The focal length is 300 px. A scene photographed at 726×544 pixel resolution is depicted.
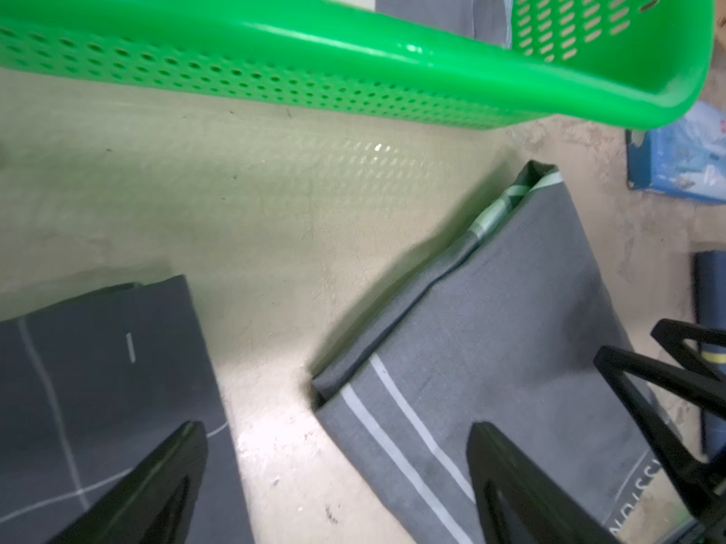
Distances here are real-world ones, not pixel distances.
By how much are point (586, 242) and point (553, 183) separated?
53 mm

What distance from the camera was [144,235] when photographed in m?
0.131

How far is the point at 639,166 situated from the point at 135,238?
40.5 centimetres

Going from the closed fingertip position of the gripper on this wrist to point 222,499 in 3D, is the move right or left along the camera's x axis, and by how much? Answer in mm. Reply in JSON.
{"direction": "left", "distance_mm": 56}

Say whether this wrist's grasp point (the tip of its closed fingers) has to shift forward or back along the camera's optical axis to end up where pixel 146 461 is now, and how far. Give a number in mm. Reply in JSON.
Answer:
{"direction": "back", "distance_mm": 24}

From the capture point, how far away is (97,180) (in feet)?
0.404

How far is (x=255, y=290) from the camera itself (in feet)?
0.498

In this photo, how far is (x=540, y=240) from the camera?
0.723 feet

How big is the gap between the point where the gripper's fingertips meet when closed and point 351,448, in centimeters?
8.5

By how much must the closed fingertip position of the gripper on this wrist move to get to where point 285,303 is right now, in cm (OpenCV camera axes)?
(-3.5, -3.3, 6.2)

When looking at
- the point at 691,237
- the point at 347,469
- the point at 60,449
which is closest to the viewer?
the point at 60,449

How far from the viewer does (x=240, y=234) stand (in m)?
0.149

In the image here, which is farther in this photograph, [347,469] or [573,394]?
[573,394]

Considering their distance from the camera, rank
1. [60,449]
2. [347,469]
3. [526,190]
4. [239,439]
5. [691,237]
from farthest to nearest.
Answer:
[691,237], [526,190], [347,469], [239,439], [60,449]

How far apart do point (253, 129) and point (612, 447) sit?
33.7cm

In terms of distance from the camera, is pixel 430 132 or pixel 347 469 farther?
pixel 430 132

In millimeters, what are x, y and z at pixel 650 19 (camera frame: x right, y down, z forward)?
(156, -129, 174)

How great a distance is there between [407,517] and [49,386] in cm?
18.5

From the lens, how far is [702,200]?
343 mm

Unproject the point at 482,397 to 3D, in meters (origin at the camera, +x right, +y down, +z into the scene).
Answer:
(0.077, 0.077, 0.207)

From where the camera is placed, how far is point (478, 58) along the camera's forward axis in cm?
9.2

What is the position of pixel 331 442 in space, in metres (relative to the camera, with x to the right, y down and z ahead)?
(-0.019, 0.088, 0.170)

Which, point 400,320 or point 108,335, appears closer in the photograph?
point 108,335

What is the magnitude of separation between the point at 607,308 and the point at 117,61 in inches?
13.03

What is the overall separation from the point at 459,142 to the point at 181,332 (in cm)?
20.0

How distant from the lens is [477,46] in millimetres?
92

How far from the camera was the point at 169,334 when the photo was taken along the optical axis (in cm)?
12.5
